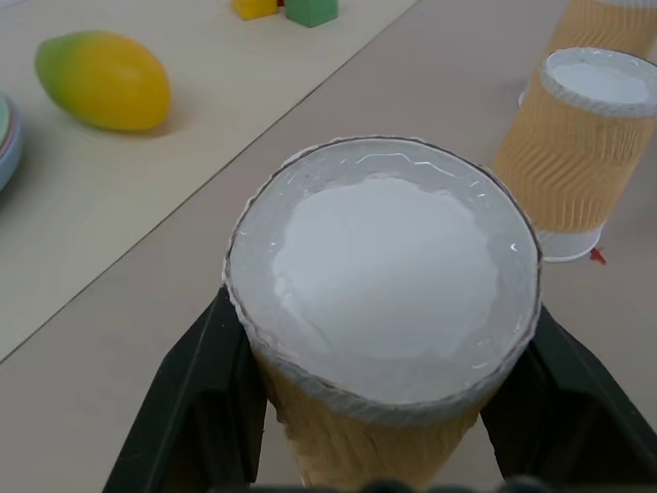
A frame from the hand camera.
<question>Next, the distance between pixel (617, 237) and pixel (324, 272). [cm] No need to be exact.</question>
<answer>23</answer>
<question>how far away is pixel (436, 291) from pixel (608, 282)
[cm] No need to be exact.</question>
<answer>19</answer>
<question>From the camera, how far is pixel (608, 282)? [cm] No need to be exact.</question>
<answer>21</answer>
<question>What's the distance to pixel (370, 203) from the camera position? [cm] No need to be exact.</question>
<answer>7</answer>
